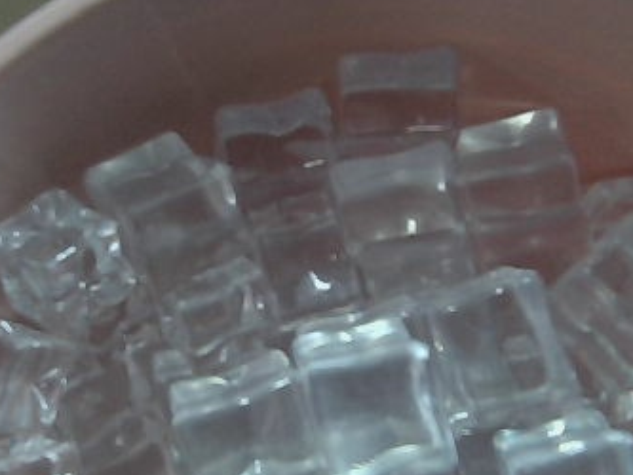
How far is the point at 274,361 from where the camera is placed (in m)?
0.167

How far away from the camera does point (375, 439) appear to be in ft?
0.519

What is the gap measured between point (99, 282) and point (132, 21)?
0.053 m

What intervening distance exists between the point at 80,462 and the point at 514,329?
0.088 metres

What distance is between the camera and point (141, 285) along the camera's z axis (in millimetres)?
164

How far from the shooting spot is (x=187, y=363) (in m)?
0.167

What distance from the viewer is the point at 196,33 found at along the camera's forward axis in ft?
0.465

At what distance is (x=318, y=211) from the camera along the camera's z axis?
168mm

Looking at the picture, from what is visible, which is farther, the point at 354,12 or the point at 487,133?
the point at 487,133

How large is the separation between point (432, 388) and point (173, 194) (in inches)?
2.38

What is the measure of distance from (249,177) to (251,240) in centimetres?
1.2

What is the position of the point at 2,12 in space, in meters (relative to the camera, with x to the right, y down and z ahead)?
(-0.078, -0.056, 0.218)

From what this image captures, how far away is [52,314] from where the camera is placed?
0.532 ft

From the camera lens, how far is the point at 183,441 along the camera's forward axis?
0.549ft

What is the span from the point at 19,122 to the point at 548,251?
100mm

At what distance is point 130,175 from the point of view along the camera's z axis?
0.534 feet

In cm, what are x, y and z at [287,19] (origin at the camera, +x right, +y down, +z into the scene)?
(-0.5, -3.6, 14.8)

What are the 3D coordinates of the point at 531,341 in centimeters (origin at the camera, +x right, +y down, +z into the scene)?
(4.1, 2.0, 16.8)

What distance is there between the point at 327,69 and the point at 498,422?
2.94 inches
